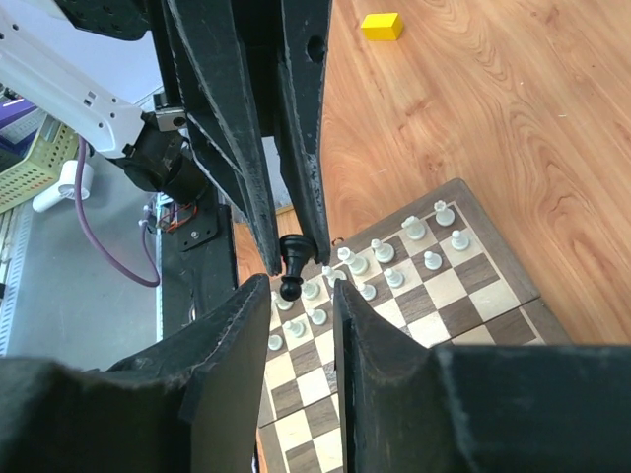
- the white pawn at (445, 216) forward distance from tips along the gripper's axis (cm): 20
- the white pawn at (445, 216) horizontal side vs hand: right
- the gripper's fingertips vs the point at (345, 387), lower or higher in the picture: higher
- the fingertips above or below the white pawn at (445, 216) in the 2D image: below
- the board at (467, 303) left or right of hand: right
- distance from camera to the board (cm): 37
